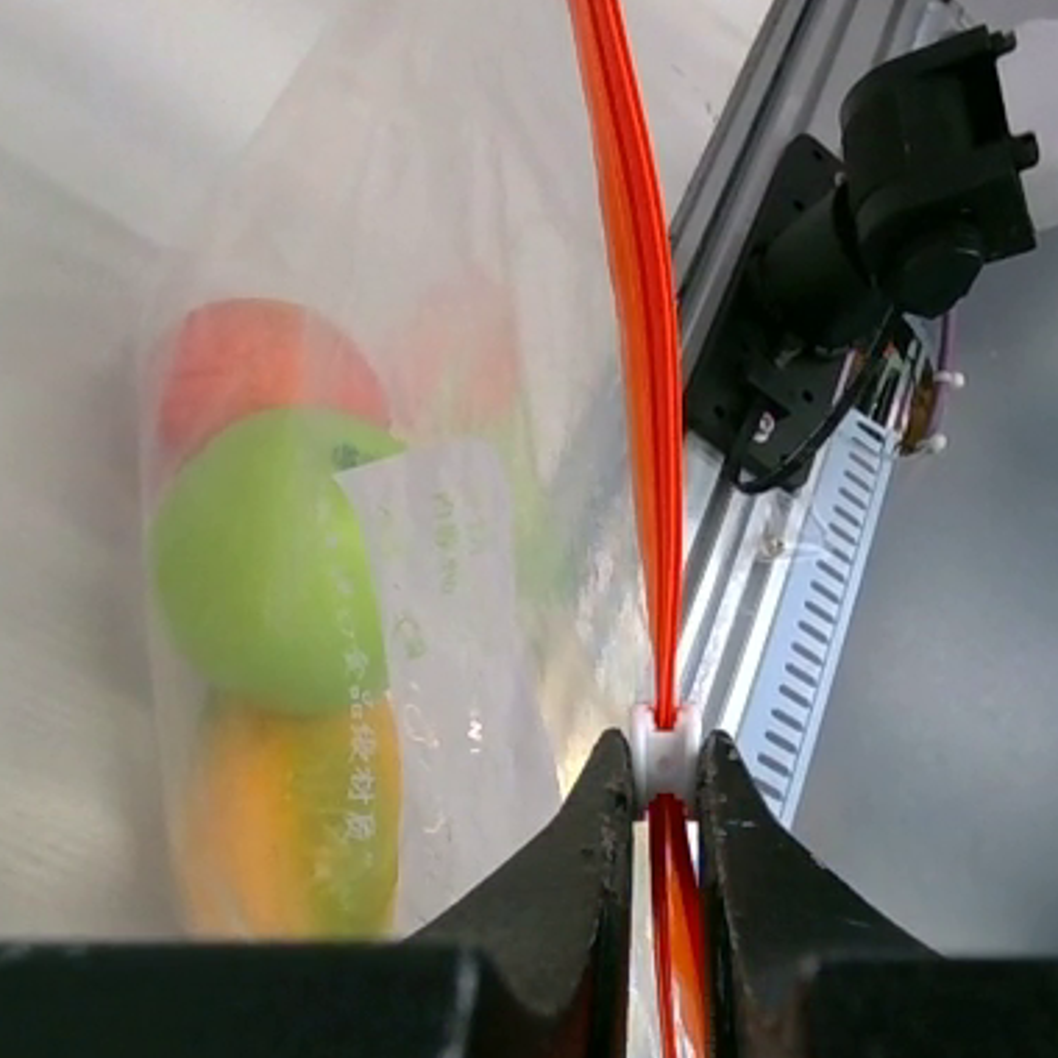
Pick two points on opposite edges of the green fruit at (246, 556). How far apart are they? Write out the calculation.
Physical size ≈ 6.3 cm
Opposite edges: (152, 550), (369, 565)
Size in pixels = sqrt((369 - 152)^2 + (565 - 550)^2) = 218 px
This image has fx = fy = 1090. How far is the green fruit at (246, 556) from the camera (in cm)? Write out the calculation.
Distance from the camera = focal length * physical size / size in pixels = 1090 * 6.3 / 218 = 31.5 cm
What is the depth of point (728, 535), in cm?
48.6
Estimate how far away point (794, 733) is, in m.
0.48
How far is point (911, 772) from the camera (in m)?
0.51
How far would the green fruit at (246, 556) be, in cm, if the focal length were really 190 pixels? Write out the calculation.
Distance from the camera = focal length * physical size / size in pixels = 190 * 6.3 / 218 = 5.5 cm
